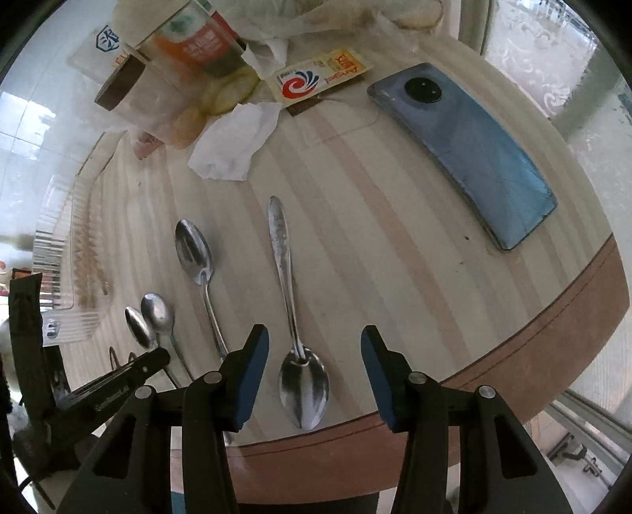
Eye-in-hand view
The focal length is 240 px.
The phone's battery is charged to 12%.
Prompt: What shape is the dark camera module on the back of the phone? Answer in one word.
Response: Round

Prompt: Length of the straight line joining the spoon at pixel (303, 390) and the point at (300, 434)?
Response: 4.5 cm

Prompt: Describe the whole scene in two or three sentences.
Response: A striped, wood-patterned table with a brown edge holds several metal spoons, a blue-grey phone, a crumpled white tissue and a small yellow packet. Jars and plastic bags are gathered at the far end, and a clear rack or basket is at the left. Black gripper fingers reach in from the bottom of the view.

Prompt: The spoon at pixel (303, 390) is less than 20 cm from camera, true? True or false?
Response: true

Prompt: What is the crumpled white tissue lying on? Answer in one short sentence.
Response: The tissue is lying on the table.

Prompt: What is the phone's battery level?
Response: 12%

